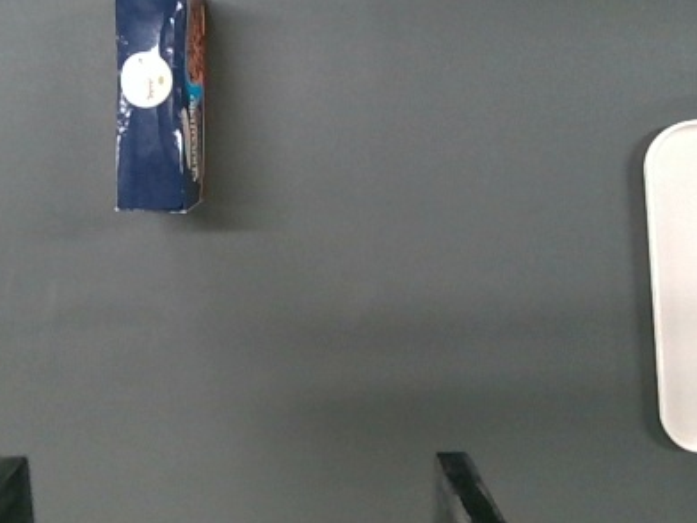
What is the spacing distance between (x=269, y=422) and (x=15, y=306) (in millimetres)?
216

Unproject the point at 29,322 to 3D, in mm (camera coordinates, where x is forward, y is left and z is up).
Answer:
(508, 245, -48)

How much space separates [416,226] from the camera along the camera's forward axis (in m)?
0.536

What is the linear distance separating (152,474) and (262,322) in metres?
0.150

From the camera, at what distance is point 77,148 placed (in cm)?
49.6

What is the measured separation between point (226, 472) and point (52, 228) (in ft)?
0.768

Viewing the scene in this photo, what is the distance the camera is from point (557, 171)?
1.760 ft

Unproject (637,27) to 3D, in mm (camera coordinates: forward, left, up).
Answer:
(527, -213, 174)

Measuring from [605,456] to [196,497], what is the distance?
32.8 cm

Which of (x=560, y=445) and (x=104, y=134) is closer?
(x=104, y=134)

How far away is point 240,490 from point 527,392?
240 mm

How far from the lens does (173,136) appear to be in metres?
0.391

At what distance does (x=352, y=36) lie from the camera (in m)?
0.509

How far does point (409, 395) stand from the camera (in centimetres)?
55.4

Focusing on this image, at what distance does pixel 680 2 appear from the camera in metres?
0.527

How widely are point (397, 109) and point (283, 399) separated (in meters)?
0.240

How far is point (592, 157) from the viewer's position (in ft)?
1.763

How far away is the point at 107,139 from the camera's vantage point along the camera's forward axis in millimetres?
493

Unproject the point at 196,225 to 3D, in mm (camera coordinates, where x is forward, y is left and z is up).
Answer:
(513, 115, 28)
